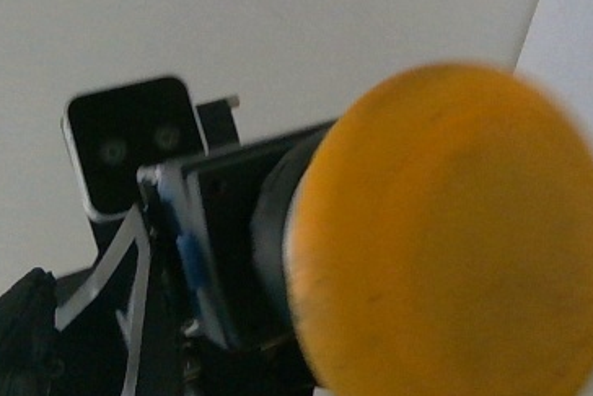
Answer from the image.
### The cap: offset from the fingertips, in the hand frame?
Right by 0.014 metres, up by 0.026 metres, back by 0.026 metres.

